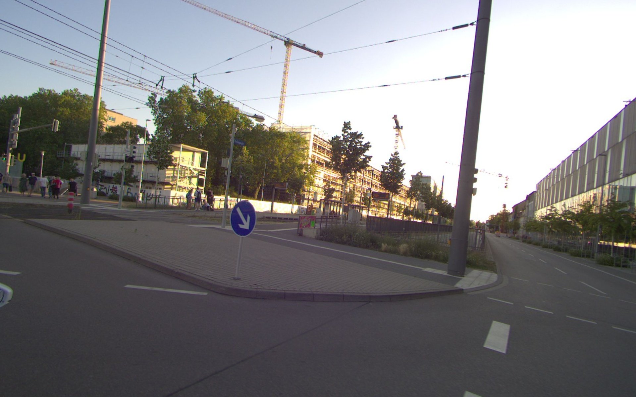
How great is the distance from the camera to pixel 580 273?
57.1ft

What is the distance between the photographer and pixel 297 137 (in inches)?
2767

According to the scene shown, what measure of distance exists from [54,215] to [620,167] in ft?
173

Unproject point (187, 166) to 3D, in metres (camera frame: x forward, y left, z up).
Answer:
(48.04, 19.36, 5.78)

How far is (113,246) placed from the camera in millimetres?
6940

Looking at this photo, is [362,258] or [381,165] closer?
[362,258]

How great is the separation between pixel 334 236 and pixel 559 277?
32.1 feet

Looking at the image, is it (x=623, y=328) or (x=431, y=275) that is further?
(x=431, y=275)

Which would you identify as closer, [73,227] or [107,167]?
[73,227]

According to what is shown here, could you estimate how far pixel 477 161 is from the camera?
973 centimetres

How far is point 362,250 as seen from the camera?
1350 cm

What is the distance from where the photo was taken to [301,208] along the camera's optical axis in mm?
76705

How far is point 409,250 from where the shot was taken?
14016mm

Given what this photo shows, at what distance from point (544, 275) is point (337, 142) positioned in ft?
35.7

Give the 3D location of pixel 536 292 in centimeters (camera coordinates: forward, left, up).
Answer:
(882, -586, -222)

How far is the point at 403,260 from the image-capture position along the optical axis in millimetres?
11901

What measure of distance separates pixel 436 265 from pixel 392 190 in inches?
595

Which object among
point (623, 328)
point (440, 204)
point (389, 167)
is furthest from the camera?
point (440, 204)

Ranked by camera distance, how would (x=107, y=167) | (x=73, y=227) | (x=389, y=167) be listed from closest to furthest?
(x=73, y=227) < (x=389, y=167) < (x=107, y=167)

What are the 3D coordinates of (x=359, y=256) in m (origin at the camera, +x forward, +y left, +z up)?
(11.22, -1.37, -1.62)

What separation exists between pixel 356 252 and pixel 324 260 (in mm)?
3945

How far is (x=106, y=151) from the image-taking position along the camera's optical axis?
56775 millimetres

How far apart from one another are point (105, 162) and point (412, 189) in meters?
52.2
